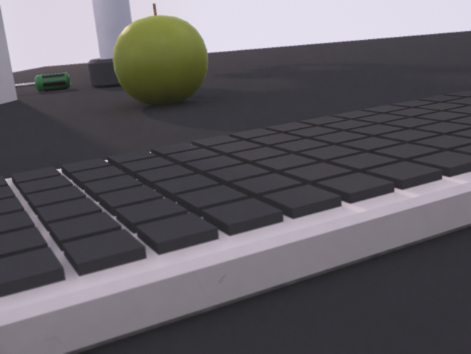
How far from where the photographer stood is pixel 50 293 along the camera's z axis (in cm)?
12.6

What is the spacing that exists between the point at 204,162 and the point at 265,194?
4.9cm

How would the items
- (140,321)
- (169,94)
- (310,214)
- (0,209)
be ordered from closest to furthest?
(140,321) < (310,214) < (0,209) < (169,94)

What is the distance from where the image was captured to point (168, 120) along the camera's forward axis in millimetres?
437

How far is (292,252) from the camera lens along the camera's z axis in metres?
0.147

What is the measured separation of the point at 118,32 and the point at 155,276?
65.7 cm

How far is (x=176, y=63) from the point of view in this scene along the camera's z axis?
0.488m

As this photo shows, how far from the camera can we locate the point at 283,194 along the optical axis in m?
0.170

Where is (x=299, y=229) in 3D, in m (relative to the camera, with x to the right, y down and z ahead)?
(0.016, 0.013, 0.150)

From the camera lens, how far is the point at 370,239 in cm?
15.9

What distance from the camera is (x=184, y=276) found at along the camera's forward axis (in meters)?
0.135

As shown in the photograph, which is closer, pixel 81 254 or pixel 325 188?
pixel 81 254

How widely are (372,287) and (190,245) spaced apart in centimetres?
4.6

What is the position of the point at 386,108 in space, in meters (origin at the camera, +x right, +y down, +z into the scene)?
(0.076, -0.034, 0.297)

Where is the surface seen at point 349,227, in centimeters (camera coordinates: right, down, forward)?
(3.0, 1.3, 15.5)

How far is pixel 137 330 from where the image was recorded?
0.132 m

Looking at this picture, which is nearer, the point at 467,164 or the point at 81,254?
the point at 81,254

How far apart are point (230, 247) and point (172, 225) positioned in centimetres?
1.9

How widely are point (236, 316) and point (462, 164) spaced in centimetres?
9.1

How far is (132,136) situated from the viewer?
1.260 ft

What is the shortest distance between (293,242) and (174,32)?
37.4cm

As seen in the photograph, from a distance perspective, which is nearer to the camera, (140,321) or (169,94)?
(140,321)

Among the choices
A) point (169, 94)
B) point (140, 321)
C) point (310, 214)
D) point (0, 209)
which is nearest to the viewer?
point (140, 321)
